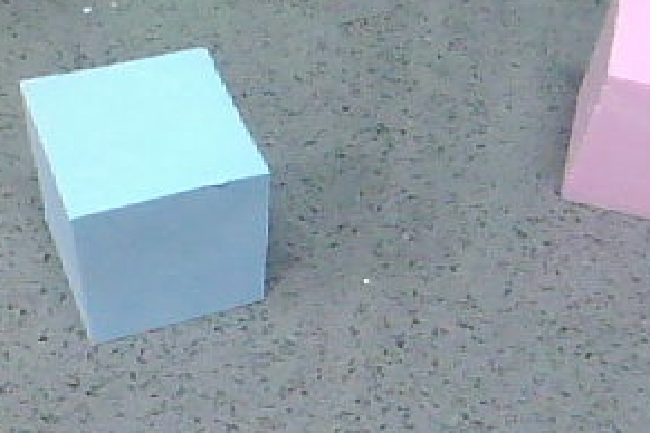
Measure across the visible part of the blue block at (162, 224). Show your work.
Real size ≈ 8.2 cm
Edges: (131, 64), (182, 320)
Apparent size = sqrt((182 - 131)^2 + (320 - 64)^2) = 261 px
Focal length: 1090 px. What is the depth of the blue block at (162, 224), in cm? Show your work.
Depth = focal length * real size / apparent size = 1090 * 8.2 / 261 = 34.2 cm
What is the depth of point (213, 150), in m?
0.32
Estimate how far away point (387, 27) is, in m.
0.46
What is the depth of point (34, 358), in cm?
34.7
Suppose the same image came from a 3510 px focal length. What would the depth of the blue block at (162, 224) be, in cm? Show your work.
Depth = focal length * real size / apparent size = 3510 * 8.2 / 261 = 110.3 cm
